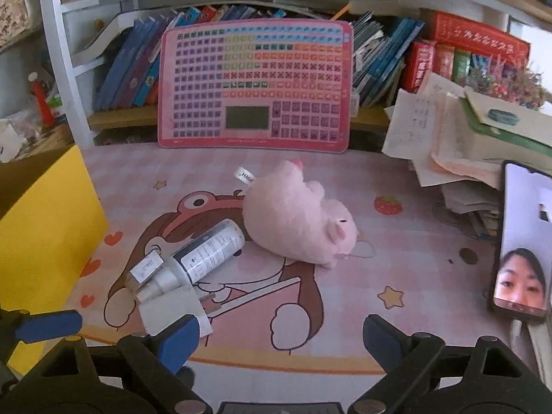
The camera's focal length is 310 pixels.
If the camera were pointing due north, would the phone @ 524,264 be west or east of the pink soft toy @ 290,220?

east

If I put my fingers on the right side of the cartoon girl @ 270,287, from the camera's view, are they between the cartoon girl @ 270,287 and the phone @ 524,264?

yes

